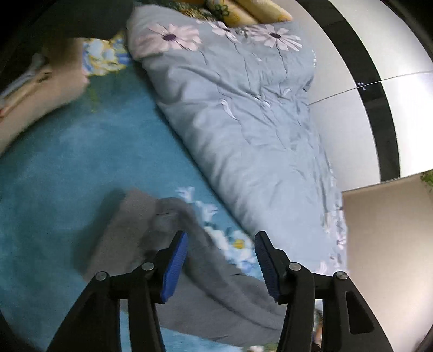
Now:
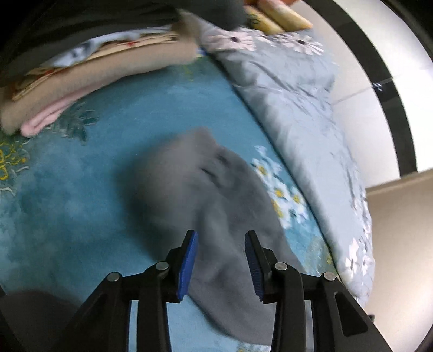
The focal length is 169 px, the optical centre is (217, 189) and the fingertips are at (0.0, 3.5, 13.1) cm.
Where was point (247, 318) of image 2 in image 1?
out of view
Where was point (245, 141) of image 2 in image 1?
[163, 184]
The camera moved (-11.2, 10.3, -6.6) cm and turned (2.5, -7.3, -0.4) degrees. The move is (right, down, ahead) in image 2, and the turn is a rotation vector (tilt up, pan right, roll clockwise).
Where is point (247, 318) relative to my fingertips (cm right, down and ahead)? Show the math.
Same point in image 1: out of view, so can't triangulate
Depth by eye: about 19.9 cm
Right of the camera: about 4.5 cm
Down from the camera: about 19.7 cm
From the fingertips = (right, down, depth) - fingertips = (4.5, 19.7, 19.9) - (0.0, 3.5, 13.1) = (4.5, 16.2, 6.8) cm
Between the fingers? no
